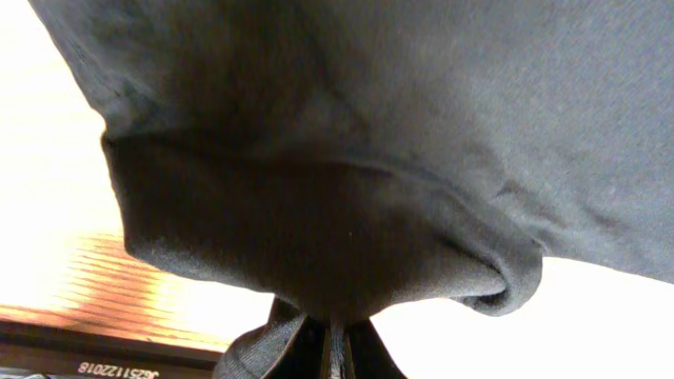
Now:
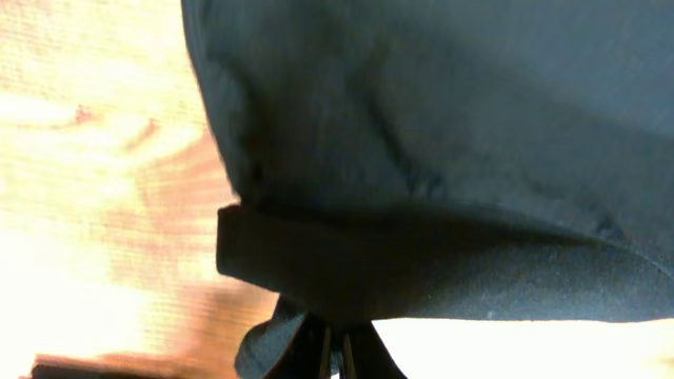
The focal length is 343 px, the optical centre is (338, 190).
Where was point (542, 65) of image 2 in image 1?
out of view
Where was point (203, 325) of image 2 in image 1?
[88, 277]
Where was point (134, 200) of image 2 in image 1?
out of view
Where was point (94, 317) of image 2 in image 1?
out of view
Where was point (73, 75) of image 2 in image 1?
out of view
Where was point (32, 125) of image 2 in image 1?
out of view
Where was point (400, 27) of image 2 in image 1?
out of view
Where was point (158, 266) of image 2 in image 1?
[5, 205]
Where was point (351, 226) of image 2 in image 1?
[262, 174]
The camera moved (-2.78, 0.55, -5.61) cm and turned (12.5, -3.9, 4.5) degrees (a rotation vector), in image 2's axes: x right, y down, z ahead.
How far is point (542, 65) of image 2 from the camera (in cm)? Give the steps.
Same point in image 1: out of view, so can't triangulate
Estimated depth ≈ 16.6 cm
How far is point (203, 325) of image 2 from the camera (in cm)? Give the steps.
Same point in image 1: (88, 277)
Lens distortion: small
Without the rotation = (88, 277) rotated by (-12.5, 3.9, -4.5) degrees = (113, 376)
Parallax in x = 113 - 203 = -90 px
Pixels from centre = 113 - 338 = -225 px
Depth = (focal length × move right - pixels from centre × move ahead) / parallax = (343 × (-2.78) - (-225) × (-5.61)) / (-90) = (-953.54 - 1262.25) / (-90) = -2215.79 / (-90) = 24.6 cm
